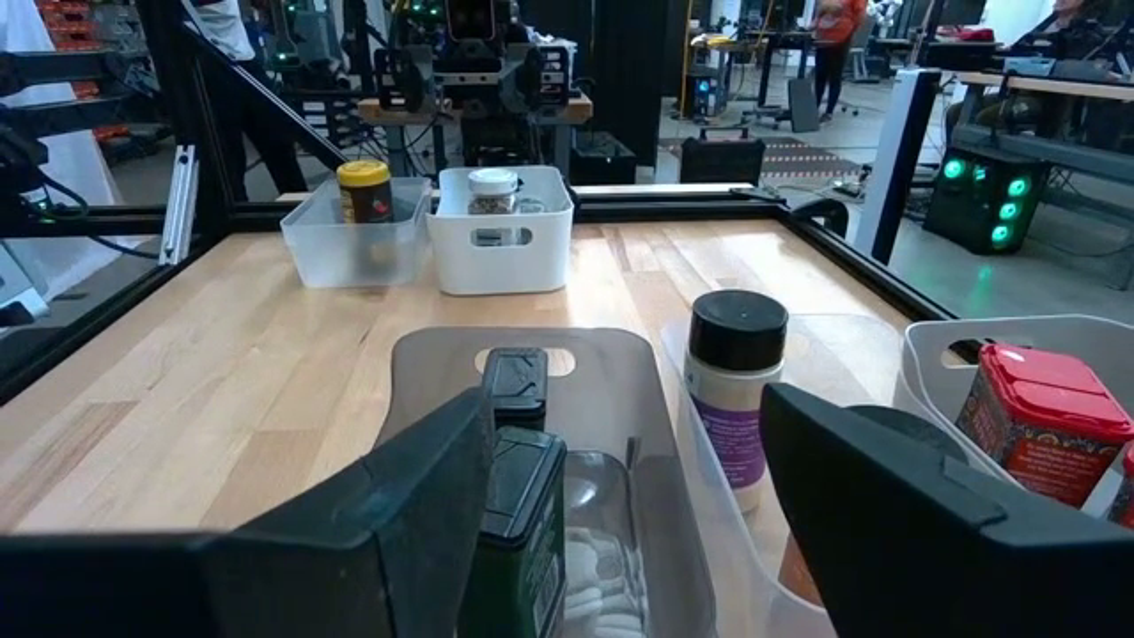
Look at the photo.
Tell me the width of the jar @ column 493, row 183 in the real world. 4.1 centimeters
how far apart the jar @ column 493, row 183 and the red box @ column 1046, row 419 41.2 centimeters
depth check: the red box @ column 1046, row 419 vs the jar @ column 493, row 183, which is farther the jar
